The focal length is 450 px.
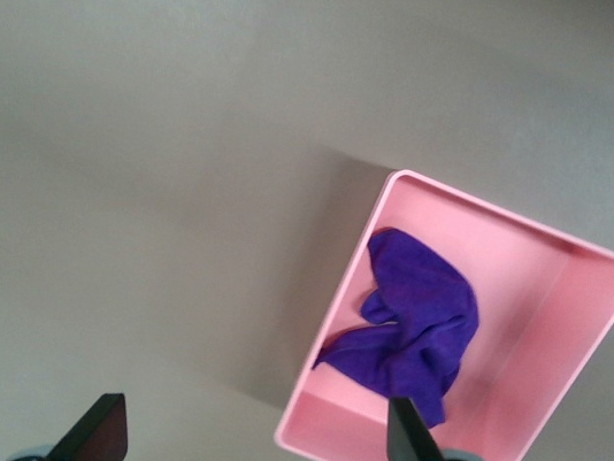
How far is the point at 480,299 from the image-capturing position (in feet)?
1.708

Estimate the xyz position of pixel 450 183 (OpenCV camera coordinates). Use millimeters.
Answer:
(156, -51, 494)

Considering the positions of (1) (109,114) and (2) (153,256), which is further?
(2) (153,256)

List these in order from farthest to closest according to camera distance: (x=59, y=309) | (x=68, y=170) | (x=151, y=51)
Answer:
(x=59, y=309), (x=68, y=170), (x=151, y=51)

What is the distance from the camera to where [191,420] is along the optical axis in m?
0.596

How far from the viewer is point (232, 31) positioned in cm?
47.5

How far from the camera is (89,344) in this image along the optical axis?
58.2 cm

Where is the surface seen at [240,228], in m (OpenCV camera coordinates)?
(-0.078, -0.003, 0.525)

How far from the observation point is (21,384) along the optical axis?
1.994ft

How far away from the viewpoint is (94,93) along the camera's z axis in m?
0.502

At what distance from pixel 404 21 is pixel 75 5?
35.4 cm

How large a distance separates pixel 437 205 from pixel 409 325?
0.136 m

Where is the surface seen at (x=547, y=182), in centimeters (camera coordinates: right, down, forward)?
(25.8, -5.2, 48.5)

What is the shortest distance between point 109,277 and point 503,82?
507 millimetres

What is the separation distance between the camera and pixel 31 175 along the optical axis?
0.532 m

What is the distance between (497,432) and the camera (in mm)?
504

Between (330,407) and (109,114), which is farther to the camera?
(330,407)

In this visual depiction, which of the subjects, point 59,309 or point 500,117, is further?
point 59,309

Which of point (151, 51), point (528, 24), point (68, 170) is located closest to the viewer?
point (528, 24)

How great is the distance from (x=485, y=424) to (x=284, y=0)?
0.530 m

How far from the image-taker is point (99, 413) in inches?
5.09

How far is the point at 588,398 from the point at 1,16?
0.815 meters

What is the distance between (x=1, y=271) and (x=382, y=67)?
0.540 m
